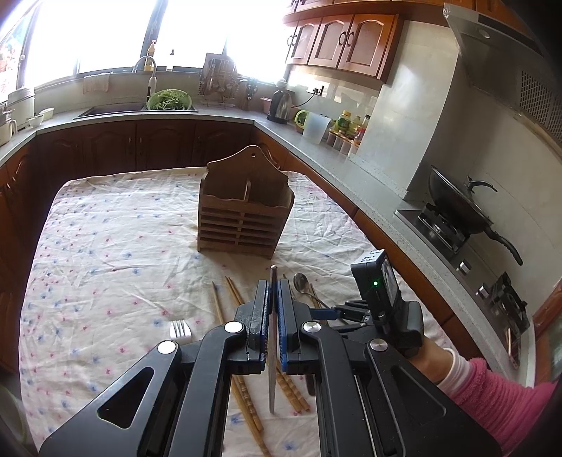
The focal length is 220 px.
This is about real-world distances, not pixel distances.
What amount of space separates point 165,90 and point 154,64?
0.848 feet

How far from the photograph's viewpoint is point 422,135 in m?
0.67

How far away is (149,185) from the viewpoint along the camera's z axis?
48.8 cm

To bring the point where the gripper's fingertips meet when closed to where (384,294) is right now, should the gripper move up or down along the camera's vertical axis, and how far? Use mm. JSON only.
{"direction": "down", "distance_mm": 29}

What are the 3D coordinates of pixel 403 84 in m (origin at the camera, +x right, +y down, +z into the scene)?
(0.603, -0.660, 0.673)

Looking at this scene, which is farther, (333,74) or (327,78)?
(327,78)

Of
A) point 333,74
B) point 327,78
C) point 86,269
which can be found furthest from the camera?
point 327,78

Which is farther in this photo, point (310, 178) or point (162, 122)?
point (162, 122)

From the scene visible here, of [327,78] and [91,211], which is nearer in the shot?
[91,211]

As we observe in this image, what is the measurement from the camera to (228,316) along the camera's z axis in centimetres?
29.6

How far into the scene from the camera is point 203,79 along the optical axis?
3.996ft

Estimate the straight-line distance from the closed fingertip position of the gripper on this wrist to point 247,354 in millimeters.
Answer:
62

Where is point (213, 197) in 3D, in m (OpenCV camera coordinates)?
(-0.086, -0.051, 0.319)

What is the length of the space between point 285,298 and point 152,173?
0.56 metres

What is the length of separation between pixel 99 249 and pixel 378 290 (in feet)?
1.43

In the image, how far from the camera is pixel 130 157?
103.7 centimetres

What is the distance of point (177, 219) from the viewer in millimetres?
426

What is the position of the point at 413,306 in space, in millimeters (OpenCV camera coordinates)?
(181, 96, 219)

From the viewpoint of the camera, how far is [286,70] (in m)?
1.70

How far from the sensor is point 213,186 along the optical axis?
36.3cm

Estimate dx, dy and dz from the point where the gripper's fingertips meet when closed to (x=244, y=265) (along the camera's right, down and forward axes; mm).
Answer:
(-46, 28, 252)

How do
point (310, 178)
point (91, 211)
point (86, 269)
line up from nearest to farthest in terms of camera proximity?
point (86, 269) → point (91, 211) → point (310, 178)

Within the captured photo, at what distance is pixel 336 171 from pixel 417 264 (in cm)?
46.8

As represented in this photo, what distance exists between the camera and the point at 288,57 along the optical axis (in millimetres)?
1271

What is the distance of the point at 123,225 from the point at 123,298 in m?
0.18

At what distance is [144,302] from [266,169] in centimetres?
29.2

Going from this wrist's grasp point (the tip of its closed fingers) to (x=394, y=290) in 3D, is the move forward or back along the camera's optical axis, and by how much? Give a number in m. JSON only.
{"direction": "forward", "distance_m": 0.071}
